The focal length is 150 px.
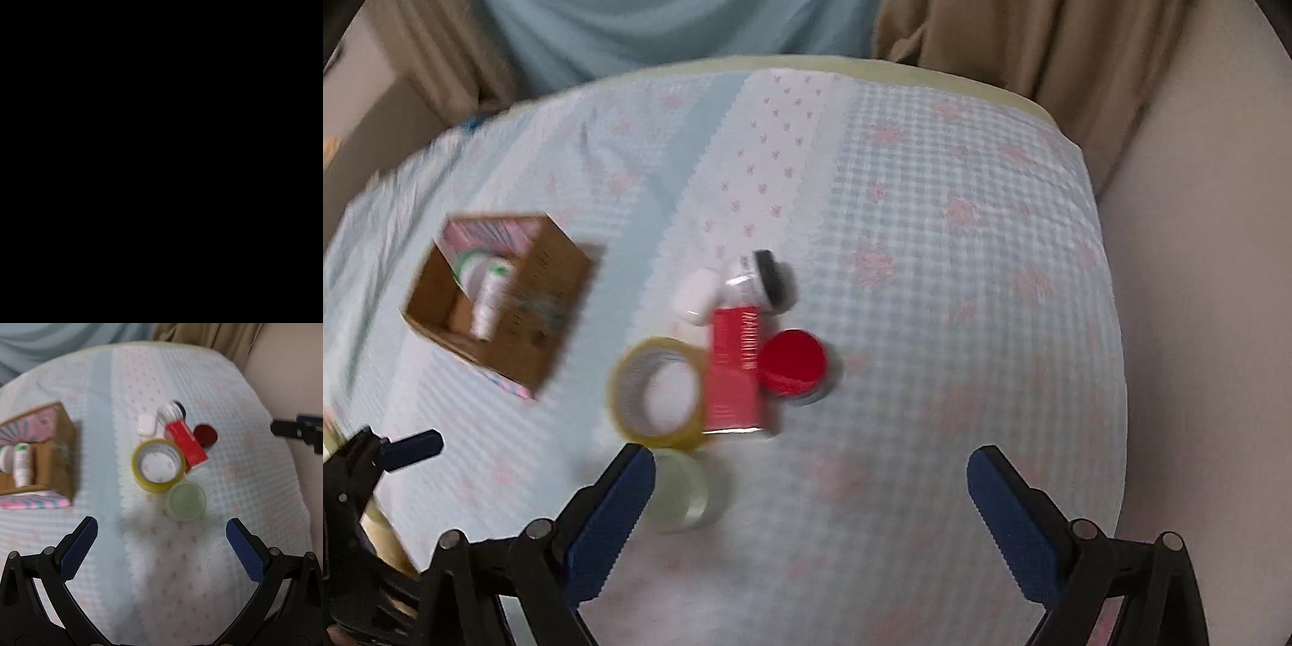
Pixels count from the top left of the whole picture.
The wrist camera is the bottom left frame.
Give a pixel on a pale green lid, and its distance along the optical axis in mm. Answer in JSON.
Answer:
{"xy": [186, 501], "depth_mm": 255}

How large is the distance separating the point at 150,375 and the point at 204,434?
0.27m

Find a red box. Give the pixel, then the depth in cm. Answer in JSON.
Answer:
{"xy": [186, 443], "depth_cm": 28.1}

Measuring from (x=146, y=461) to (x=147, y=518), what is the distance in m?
0.11

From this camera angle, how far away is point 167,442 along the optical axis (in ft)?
0.92

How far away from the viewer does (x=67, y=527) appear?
0.25 m

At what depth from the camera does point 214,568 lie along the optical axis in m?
0.25

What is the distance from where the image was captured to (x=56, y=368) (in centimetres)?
35.7

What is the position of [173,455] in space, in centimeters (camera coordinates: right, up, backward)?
(2.3, 5.6, -29.4)

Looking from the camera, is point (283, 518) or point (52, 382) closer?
point (283, 518)

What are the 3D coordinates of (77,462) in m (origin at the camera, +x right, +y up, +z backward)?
(-0.177, 0.045, -0.285)

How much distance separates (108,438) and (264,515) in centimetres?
39.0

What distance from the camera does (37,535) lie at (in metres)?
0.23

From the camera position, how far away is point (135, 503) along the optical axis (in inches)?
10.95

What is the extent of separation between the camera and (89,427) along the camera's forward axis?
1.012ft

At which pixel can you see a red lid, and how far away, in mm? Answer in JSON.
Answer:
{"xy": [205, 435], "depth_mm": 293}

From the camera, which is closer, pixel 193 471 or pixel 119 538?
pixel 119 538

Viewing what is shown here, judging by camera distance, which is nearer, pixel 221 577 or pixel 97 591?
pixel 97 591

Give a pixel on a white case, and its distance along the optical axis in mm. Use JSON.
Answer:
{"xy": [147, 424], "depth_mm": 313}

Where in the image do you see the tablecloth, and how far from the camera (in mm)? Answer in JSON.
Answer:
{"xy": [212, 385], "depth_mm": 391}

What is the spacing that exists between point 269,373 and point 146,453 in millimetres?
696

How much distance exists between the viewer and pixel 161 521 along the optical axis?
0.27 meters

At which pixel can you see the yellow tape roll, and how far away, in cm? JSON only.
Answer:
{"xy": [158, 465], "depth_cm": 30.2}
